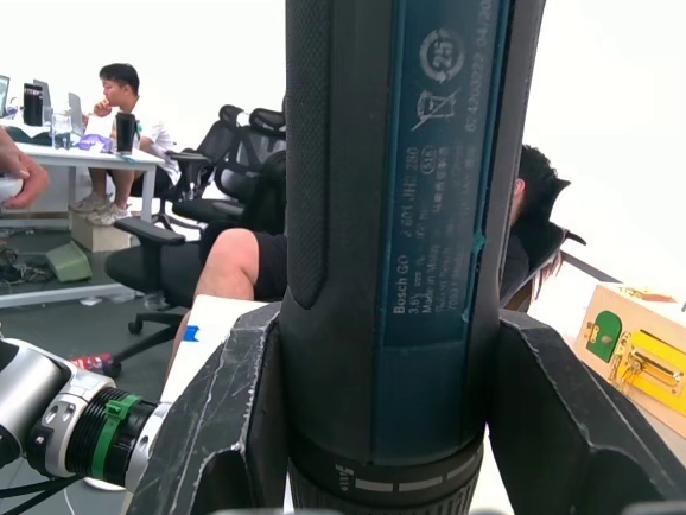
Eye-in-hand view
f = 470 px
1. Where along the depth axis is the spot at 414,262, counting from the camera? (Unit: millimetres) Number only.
63
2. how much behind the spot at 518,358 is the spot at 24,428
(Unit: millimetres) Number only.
220
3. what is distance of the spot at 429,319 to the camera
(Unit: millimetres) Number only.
66
